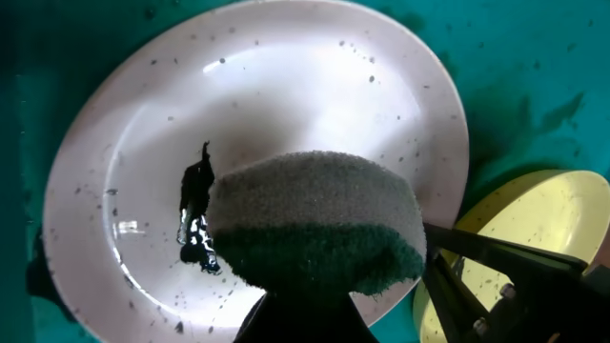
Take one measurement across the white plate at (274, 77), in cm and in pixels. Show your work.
Actual size: about 18.7 cm
Edges: (49, 263), (437, 61)
Size in the image = sqrt((437 - 49)^2 + (263 - 61)^2) = 437 px
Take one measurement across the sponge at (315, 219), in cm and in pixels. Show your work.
Actual size: about 3.2 cm
Edges: (311, 151), (320, 296)
Size in the image = sqrt((320 - 311)^2 + (296 - 151)^2) = 145 px
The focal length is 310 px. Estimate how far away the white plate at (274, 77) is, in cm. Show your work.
Depth = focal length * actual size / size in the image = 310 * 18.7 / 437 = 13.3 cm
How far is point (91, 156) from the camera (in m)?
0.114
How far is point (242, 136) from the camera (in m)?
0.134
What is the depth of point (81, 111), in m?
0.107
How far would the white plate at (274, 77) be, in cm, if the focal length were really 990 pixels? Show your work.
Depth = focal length * actual size / size in the image = 990 * 18.7 / 437 = 42.4 cm
